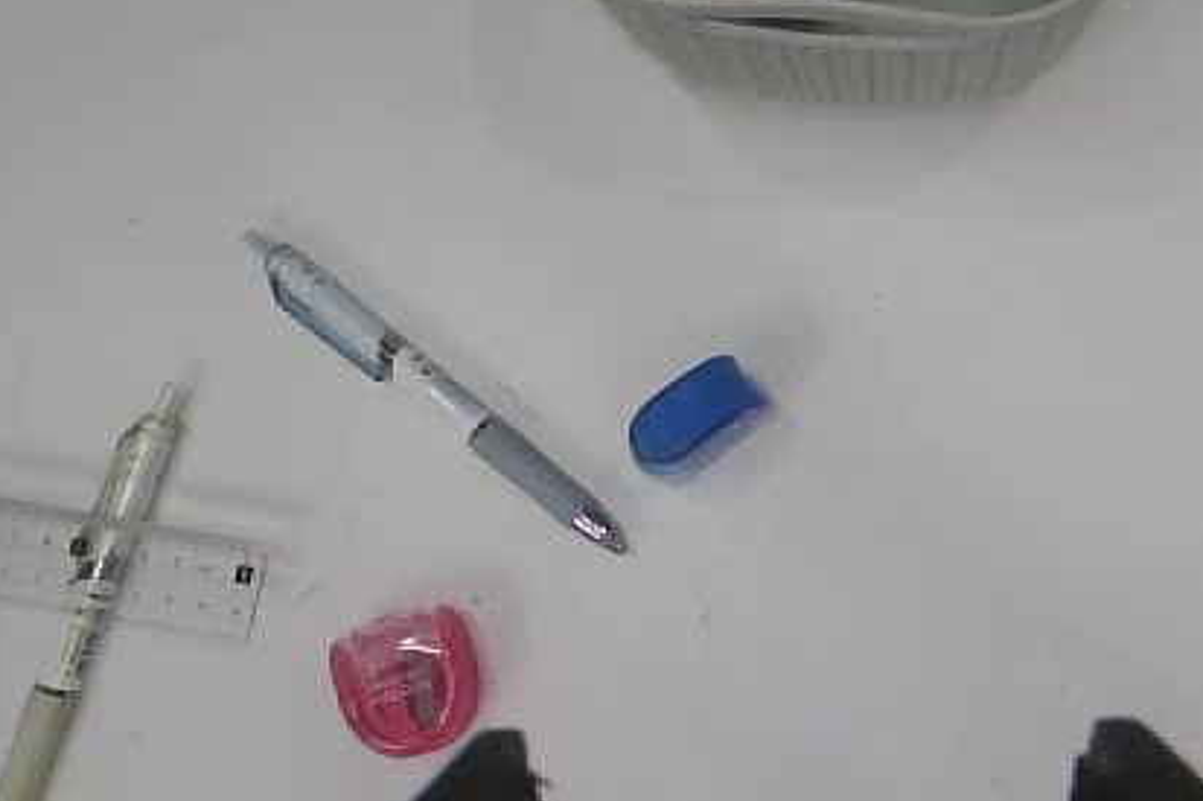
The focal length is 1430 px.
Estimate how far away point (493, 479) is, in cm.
42.5
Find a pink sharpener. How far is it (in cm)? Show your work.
Location: (406, 674)
Endpoints: (394, 613), (422, 753)
Span in the image = sqrt((422 - 394)**2 + (753 - 613)**2) = 143 px
Physical span ~ 4.1 cm
Distance from the camera = focal length * physical span / span in the image = 1430 * 4.1 / 143 = 41.0 cm
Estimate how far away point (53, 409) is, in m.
0.44
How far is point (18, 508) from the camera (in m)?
0.43
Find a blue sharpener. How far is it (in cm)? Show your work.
Location: (709, 406)
Endpoints: (638, 458), (750, 380)
Span in the image = sqrt((750 - 638)**2 + (458 - 380)**2) = 136 px
Physical span ~ 3.8 cm
Distance from the camera = focal length * physical span / span in the image = 1430 * 3.8 / 136 = 40.0 cm
